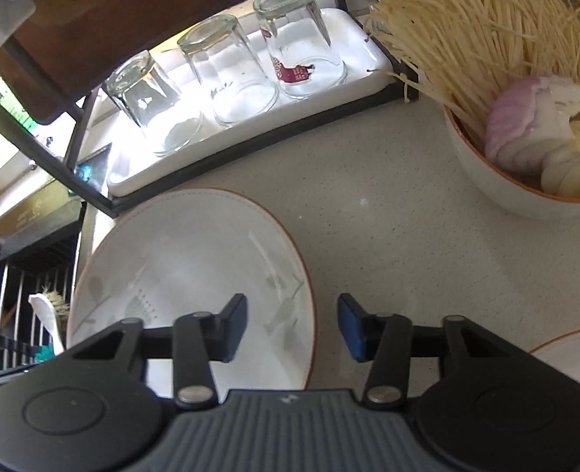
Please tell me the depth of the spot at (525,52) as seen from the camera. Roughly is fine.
about 111 mm
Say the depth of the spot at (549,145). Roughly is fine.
about 94 mm
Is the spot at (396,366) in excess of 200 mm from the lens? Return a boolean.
false
